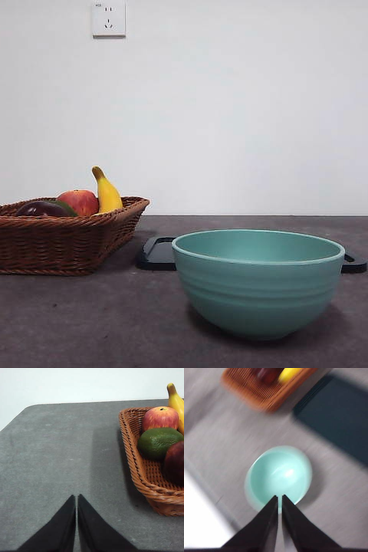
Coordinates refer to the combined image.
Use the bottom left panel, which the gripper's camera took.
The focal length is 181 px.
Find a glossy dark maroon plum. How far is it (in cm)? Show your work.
Pixel: (183, 462)
Opposite edges: (182, 441), (182, 485)
Span in the image = 485 − 441 = 44 px
Actual span ≈ 6.5 cm
Depth = focal length × actual span / span in the image = 181 × 6.5 / 44 = 26.7 cm
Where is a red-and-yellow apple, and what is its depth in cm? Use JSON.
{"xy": [160, 418], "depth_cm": 34.6}
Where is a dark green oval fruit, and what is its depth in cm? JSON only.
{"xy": [158, 441], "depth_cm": 30.7}
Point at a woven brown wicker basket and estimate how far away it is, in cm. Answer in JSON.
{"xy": [145, 480], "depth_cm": 21.8}
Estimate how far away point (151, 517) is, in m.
0.246
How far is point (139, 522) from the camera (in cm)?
24.0
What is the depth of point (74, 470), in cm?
34.6
